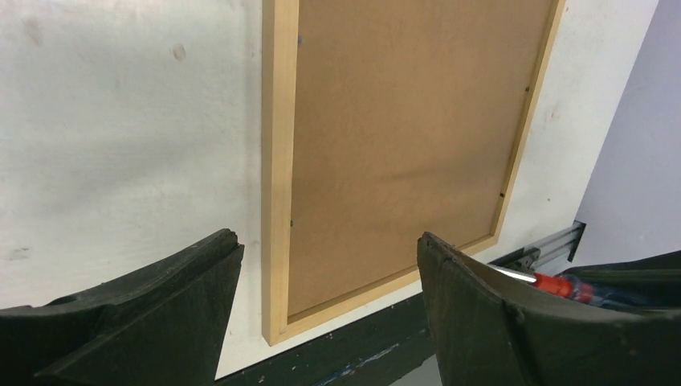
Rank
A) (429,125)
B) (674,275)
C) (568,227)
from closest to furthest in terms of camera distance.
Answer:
(674,275) < (429,125) < (568,227)

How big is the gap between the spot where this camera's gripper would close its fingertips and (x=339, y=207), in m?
0.13

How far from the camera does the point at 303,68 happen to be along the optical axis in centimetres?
22.0

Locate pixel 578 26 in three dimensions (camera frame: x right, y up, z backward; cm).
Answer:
(29.8, 21.2, -42.6)

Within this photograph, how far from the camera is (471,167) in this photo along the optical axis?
1.243 ft

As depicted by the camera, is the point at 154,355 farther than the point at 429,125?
No

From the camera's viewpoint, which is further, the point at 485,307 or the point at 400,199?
the point at 400,199

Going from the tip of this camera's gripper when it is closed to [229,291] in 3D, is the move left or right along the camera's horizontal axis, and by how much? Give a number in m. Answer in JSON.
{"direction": "left", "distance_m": 0.037}

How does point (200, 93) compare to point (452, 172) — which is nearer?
point (200, 93)

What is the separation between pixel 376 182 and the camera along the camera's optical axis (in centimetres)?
29.6

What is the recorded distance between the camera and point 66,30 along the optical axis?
0.494 ft

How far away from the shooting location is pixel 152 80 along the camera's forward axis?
0.578 feet

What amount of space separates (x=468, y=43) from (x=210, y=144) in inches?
9.43

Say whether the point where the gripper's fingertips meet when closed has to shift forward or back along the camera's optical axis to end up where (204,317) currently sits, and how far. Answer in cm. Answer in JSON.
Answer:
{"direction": "back", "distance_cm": 4.0}

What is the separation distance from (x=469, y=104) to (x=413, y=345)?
30.7 centimetres

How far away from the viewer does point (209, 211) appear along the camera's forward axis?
220 mm

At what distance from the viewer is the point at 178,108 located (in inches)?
7.42

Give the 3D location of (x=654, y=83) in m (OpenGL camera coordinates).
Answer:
(0.555, 0.201, -0.604)

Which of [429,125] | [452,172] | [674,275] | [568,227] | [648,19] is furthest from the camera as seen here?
[568,227]

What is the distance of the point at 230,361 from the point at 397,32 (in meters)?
0.28

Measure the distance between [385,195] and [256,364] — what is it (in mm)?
183

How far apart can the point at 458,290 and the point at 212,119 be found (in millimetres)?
166

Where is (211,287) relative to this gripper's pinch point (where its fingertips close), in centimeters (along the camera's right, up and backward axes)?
(-3.7, -1.3, 3.5)

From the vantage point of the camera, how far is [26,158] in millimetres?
157

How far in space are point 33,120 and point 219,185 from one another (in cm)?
9.3

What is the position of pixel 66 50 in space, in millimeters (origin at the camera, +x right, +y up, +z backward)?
(-121, 65, -153)

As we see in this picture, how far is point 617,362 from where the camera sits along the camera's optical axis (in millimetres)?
45
